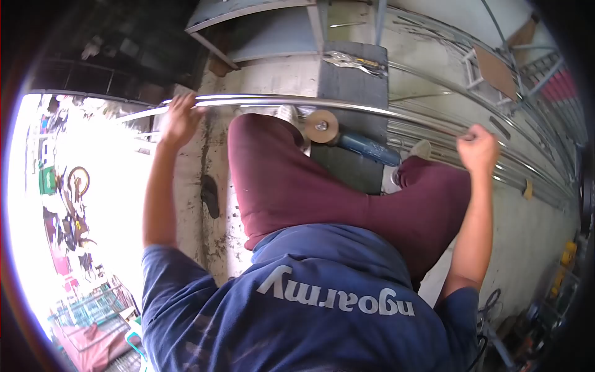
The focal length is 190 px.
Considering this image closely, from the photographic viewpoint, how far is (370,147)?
20.68 inches

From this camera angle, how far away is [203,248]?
48.41 inches

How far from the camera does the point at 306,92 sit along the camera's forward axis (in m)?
0.989

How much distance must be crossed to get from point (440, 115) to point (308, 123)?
81.8 centimetres

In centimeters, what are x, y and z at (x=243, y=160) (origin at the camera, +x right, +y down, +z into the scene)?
(-14.7, -7.6, 46.0)

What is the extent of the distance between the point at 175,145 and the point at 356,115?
21.45 inches

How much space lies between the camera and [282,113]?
975 mm

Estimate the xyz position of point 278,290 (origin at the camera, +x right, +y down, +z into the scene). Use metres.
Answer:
(-0.032, 0.138, 0.237)

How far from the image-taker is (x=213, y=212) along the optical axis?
1198 millimetres

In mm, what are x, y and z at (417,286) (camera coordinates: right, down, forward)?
(319, 267, 409)

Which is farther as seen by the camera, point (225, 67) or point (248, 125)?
point (225, 67)

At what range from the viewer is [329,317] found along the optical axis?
212mm

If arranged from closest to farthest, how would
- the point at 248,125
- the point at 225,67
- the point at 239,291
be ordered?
the point at 239,291
the point at 248,125
the point at 225,67

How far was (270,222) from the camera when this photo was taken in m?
0.440

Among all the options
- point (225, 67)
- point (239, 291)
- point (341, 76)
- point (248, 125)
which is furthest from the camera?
point (225, 67)

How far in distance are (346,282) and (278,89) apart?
42.14 inches

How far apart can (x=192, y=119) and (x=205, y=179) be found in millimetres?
893

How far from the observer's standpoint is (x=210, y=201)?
117.6cm

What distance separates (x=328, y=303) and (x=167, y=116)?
0.525m

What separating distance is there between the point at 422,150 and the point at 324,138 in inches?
26.53

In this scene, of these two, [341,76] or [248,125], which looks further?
[341,76]

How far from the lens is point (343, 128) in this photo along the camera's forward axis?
0.601 meters

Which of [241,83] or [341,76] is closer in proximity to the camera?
[341,76]
